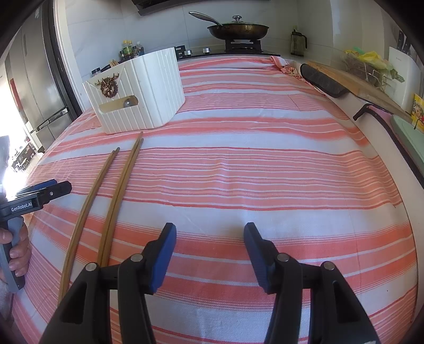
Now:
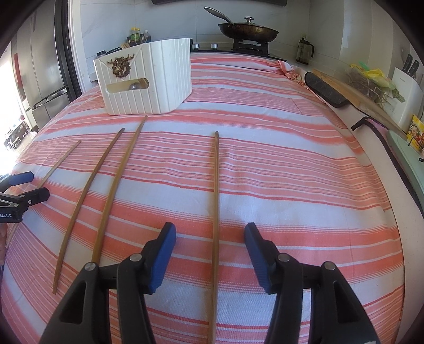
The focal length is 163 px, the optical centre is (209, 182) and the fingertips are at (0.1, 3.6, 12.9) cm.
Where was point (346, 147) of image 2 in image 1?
[349, 140]
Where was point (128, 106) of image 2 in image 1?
[123, 124]
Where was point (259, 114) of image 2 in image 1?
[254, 117]
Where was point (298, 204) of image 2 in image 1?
[297, 212]
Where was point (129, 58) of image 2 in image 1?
[115, 78]
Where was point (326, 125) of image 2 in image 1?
[326, 118]
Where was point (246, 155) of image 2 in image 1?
[240, 164]
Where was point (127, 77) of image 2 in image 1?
[117, 96]
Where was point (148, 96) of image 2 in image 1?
[139, 113]
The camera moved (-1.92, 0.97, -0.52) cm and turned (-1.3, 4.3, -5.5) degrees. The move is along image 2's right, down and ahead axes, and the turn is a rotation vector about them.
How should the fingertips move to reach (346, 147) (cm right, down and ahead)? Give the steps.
Match in image 1: (349, 140)
Lens distortion: large, but it has little effect on this depth
Corrected for the turn = (349, 140) rotated by (1.3, -4.3, 5.5) degrees = (333, 151)
Shift in x = 333 − 346 = -13 px
Pixels from centre = 333 − 209 = 124 px
Depth = (focal length × move right − pixels from centre × move ahead) / shift = (163 × (-1.92) − 124 × (-0.52)) / (-13) = (-312.96 − (-64.48)) / (-13) = -248.48 / (-13) = 19.1 cm
Right of the camera ≈ 22.6 cm
Down from the camera ≈ -5.9 cm
Offset = (right, down, depth) − fingertips = (22.6, -5.9, 19.1) − (0.1, 3.6, 12.9) = (22.5, -9.5, 6.2) cm
Between the fingers? no
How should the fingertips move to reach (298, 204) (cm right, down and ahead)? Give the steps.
Match in image 1: (297, 212)
Lens distortion: large, but it has little effect on this depth
Corrected for the turn = (297, 212) rotated by (1.3, -4.3, 5.5) degrees = (279, 215)
Shift in x = 279 − 298 = -19 px
Pixels from centre = 279 − 209 = 70 px
Depth = (focal length × move right − pixels from centre × move ahead) / shift = (163 × (-1.92) − 70 × (-0.52)) / (-19) = (-312.96 − (-36.4)) / (-19) = -276.56 / (-19) = 14.6 cm
Right of the camera ≈ 9.0 cm
Down from the camera ≈ 2.1 cm
Offset = (right, down, depth) − fingertips = (9.0, 2.1, 14.6) − (0.1, 3.6, 12.9) = (8.9, -1.5, 1.7) cm
Between the fingers? no
